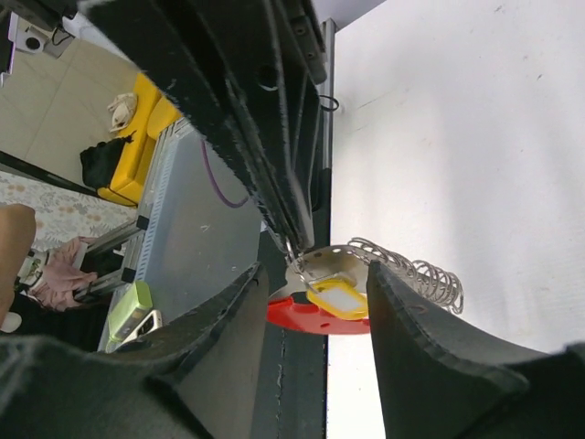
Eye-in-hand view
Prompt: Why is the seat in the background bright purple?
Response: It's yellow, not purple.

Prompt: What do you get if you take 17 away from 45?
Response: 28

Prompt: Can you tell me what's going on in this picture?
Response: A dark gripper is at a small red and yellow item with a coiled part, over a white surface, with a yellow seat and some other belongings in the background.

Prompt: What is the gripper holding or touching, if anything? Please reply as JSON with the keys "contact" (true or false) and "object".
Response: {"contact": true, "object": "a small red and yellow item with a coiled, spring-like part"}

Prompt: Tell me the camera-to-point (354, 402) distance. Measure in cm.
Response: Around 39.4 cm

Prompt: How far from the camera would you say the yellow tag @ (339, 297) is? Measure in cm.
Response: Around 20.0 cm

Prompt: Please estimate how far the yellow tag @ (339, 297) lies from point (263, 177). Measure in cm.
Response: Around 7.6 cm

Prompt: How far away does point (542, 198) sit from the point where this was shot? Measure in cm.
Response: Around 34.8 cm

